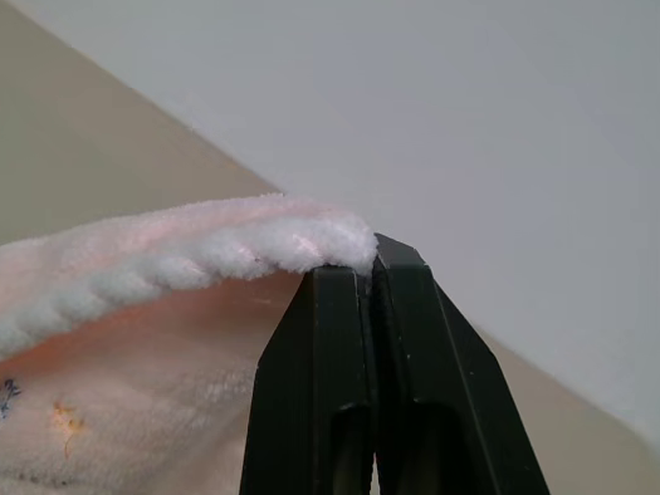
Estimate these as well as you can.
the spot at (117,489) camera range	119mm
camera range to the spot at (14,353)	98mm
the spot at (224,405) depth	107mm
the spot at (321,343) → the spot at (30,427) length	87mm
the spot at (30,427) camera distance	113mm
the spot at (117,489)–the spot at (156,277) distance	69mm
